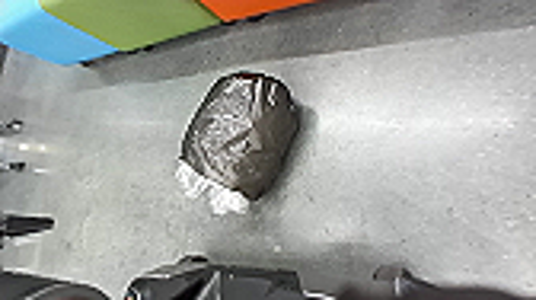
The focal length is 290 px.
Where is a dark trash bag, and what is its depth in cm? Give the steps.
Location: (244, 129)
Opposite edges: (218, 180), (270, 77)
Apparent span = √((270 - 218)² + (180 - 77)²) = 115 px
Physical span ≈ 29.8 cm
Distance = focal length × physical span / apparent span = 290 × 29.8 / 115 = 75.1 cm
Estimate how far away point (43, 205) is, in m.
1.654
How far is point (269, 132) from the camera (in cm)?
75.3
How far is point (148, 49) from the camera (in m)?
1.371
